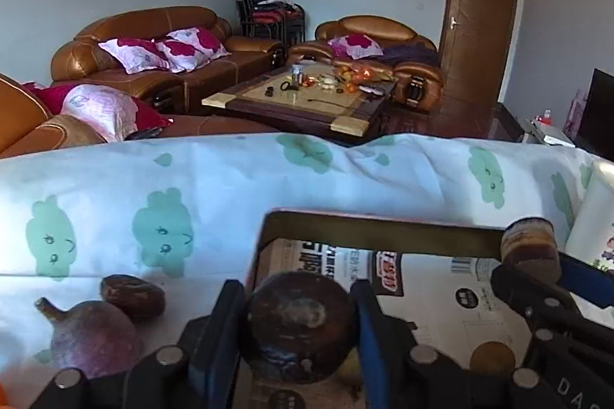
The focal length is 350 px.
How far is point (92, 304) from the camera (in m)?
0.15
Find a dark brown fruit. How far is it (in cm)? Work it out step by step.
Pixel: (298, 330)
Edges: (244, 319), (356, 335)
Apparent size = √((356 − 244)² + (335 − 319)²) = 113 px
Real size ≈ 3.4 cm
Distance = focal length × real size / apparent size = 350 × 3.4 / 113 = 10.5 cm
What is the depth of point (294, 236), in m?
0.24
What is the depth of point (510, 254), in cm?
15.4
